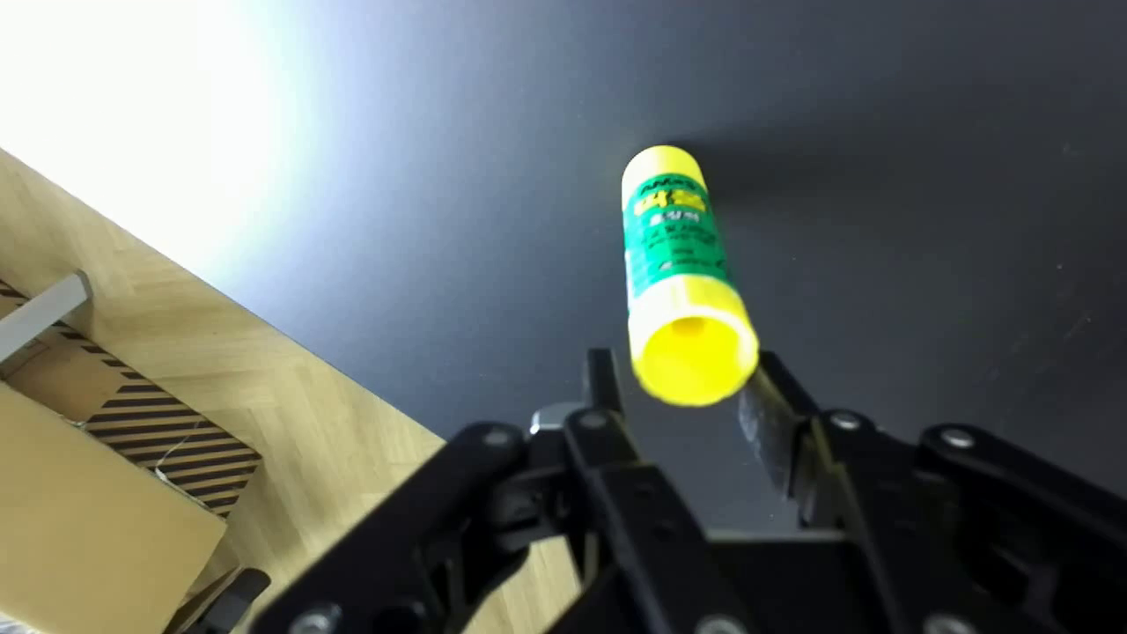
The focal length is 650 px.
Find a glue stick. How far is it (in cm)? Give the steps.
Pixel: (694, 344)
Endpoints: (628, 293), (726, 260)
Size in pixels = sqrt((726 - 628)^2 + (293 - 260)^2) = 103 px
Physical size ≈ 2.8 cm
Distance = focal length * physical size / size in pixels = 650 * 2.8 / 103 = 17.7 cm
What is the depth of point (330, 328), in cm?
30.6
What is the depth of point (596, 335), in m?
0.302
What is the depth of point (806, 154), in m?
0.251
